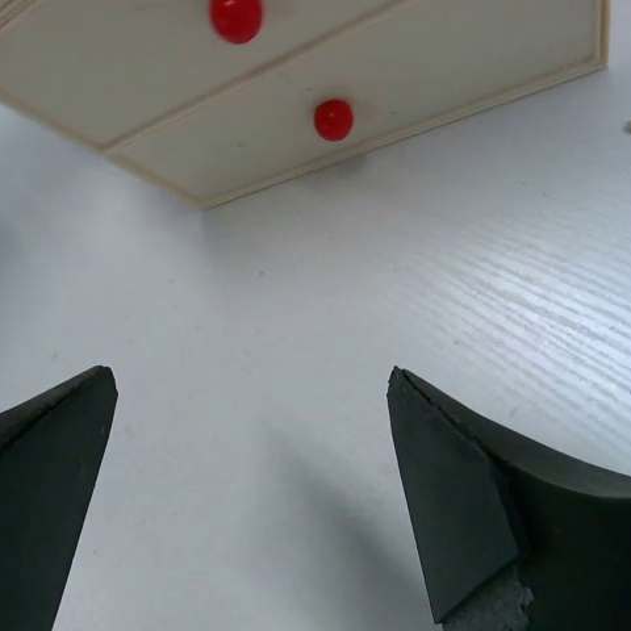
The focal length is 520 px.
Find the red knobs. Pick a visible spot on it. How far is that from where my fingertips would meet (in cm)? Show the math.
Where the fingertips would meet: pixel (250, 380), depth ≈ 14.9 cm
Red knobs: pixel (333, 120), depth ≈ 23.7 cm
Forward = object depth − fingertip depth = 23.7 − 14.9 = 8.8 cm
Right of the fingertips ≈ 3.4 cm
Down from the fingertips ≈ -11.0 cm
Distance = √(forward² + right² + down²) = √(8.8² + 3.4² + (-11.0)²) = 14.5 cm
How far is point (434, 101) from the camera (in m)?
0.24
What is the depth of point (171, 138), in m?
0.24
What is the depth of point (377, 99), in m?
0.23
